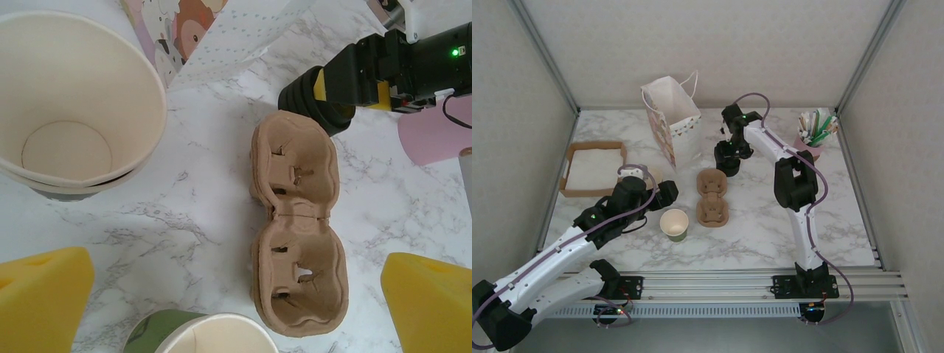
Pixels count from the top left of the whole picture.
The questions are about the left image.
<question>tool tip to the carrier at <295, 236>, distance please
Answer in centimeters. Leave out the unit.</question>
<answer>19.9</answer>
